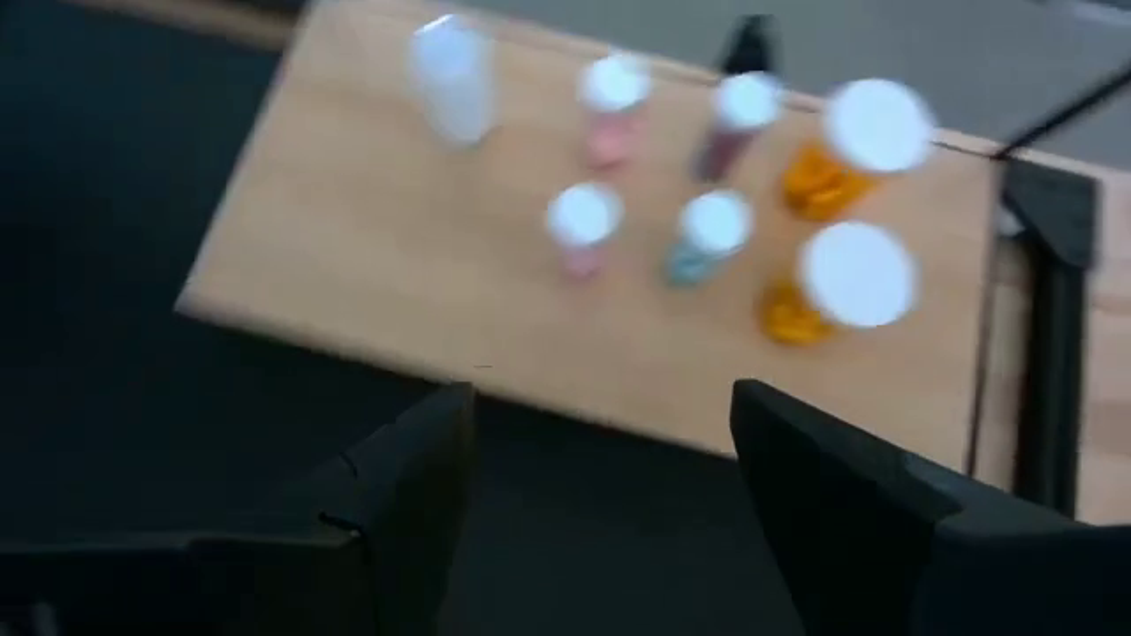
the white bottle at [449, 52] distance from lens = 257 mm
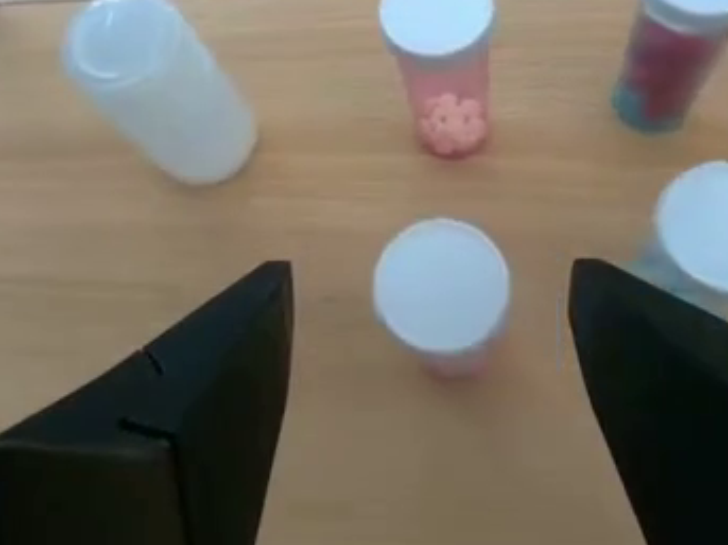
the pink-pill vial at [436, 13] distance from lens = 158 mm
